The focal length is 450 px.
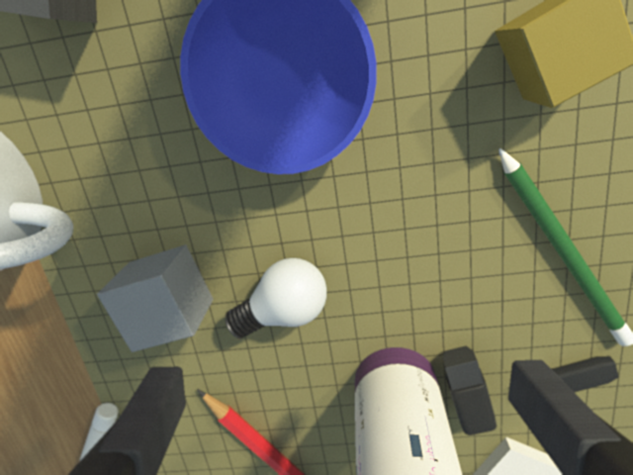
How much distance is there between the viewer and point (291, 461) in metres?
0.295

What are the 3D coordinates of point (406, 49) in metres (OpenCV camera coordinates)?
(0.039, -0.081, 0.193)

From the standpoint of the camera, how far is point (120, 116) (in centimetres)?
21.2

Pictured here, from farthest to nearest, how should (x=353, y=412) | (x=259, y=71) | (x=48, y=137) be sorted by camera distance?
(x=353, y=412) > (x=48, y=137) > (x=259, y=71)

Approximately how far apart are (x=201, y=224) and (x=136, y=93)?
6.9cm

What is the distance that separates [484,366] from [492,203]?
99 millimetres

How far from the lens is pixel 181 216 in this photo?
0.231m

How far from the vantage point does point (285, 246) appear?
0.234m

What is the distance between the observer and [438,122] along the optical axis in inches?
8.03

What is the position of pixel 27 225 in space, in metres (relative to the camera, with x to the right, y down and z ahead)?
(-0.145, -0.006, 0.224)

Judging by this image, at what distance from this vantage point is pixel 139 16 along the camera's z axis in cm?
19.5

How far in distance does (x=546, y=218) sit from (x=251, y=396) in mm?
194

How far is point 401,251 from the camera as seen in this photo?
9.08 inches

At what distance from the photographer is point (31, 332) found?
0.879 ft

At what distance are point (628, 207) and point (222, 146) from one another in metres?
0.192

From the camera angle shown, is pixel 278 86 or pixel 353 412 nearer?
pixel 278 86

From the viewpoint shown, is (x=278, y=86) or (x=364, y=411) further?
(x=364, y=411)
